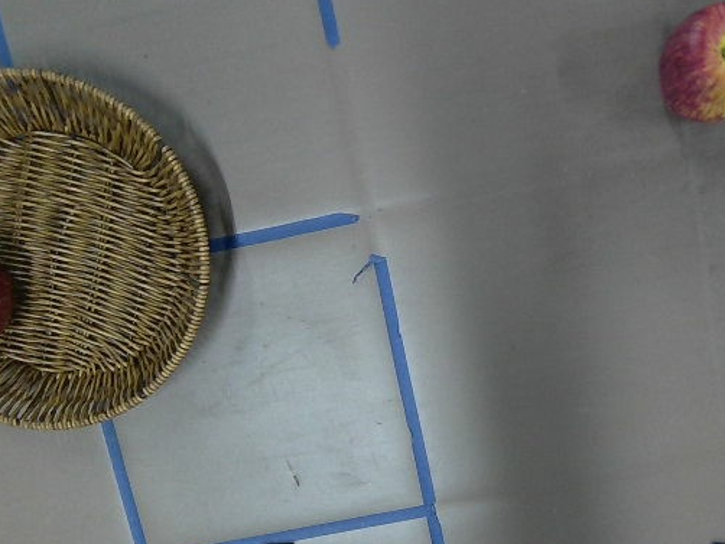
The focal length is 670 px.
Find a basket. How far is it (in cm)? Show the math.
Pixel: (84, 205)
Endpoints: (88, 85), (88, 423)
Size in the image = 423 - 85 = 338 px
Physical size ≈ 23.6 cm
Depth = focal length * physical size / size in the image = 670 * 23.6 / 338 = 46.8 cm
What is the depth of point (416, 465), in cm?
52.3
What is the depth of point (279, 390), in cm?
51.5
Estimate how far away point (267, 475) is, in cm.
52.5
